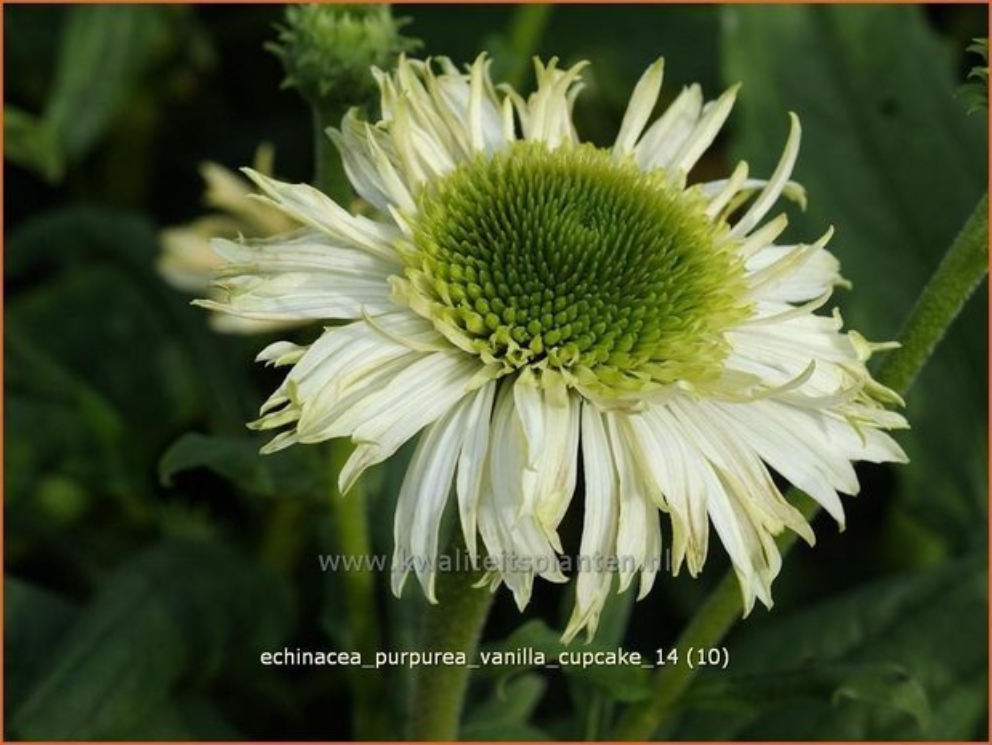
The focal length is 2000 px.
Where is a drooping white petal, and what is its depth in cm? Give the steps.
Position in the image: (595, 526)
Endpoints: (590, 638), (595, 407)
Size in pixels = sqrt((595 - 590)**2 + (638 - 407)**2) = 231 px
Real size ~ 2.7 cm
Distance from the camera = focal length * real size / size in pixels = 2000 * 2.7 / 231 = 23.4 cm
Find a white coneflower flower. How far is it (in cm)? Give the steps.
Position in the image: (564, 332)
Endpoints: (252, 173), (901, 457)
Size in pixels = sqrt((901 - 252)**2 + (457 - 173)**2) = 708 px
Real size ~ 8.8 cm
Distance from the camera = focal length * real size / size in pixels = 2000 * 8.8 / 708 = 24.9 cm
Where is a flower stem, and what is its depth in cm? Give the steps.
Position in the image: (447, 638)
Endpoints: (428, 739), (467, 571)
Size in pixels = sqrt((467 - 428)**2 + (739 - 571)**2) = 172 px
Real size ~ 2.3 cm
Distance from the camera = focal length * real size / size in pixels = 2000 * 2.3 / 172 = 26.7 cm
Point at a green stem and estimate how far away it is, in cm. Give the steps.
Position in the image: (358, 598)
Endpoints: (342, 441), (374, 739)
Size in pixels = sqrt((374 - 342)**2 + (739 - 441)**2) = 300 px
Real size ~ 4.5 cm
Distance from the camera = focal length * real size / size in pixels = 2000 * 4.5 / 300 = 30.0 cm
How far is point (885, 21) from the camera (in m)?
0.38
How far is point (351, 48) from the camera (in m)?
0.27
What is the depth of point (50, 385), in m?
0.38
